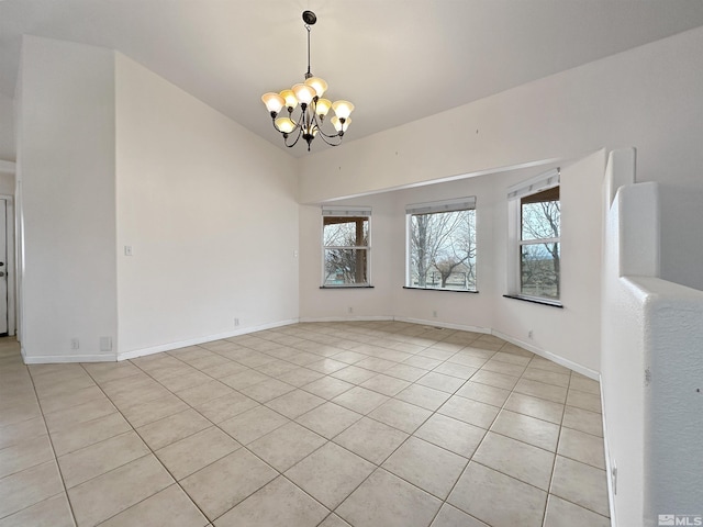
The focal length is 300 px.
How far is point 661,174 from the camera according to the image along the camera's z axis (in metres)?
2.37

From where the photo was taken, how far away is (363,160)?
4.48 meters

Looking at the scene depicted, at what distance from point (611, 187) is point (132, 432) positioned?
3.61 m

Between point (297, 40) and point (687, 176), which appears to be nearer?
point (687, 176)

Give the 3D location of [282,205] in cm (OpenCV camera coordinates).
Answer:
(-120, -100, 518)

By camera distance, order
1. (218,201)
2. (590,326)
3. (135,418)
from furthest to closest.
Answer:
(218,201), (590,326), (135,418)

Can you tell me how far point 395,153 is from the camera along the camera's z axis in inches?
161

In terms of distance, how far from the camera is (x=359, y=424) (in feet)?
6.83

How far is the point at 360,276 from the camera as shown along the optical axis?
221 inches

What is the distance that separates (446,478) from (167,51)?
180 inches

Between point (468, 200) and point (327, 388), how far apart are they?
352 cm

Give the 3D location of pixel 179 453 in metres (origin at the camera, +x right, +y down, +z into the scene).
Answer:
(-1.02, 1.13, 1.77)

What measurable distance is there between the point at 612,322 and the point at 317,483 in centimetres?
175

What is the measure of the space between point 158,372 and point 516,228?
183 inches

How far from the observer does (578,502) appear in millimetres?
1422

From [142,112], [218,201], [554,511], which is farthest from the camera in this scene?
[218,201]

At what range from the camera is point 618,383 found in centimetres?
120

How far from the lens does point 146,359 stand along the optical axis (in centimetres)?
340

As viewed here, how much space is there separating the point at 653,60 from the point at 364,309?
4.57m

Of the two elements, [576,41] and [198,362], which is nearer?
[576,41]

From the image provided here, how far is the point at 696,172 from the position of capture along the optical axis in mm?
2268

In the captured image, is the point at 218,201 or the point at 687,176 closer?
the point at 687,176

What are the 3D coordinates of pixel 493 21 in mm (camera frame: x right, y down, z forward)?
(1165, -1984, 2436)
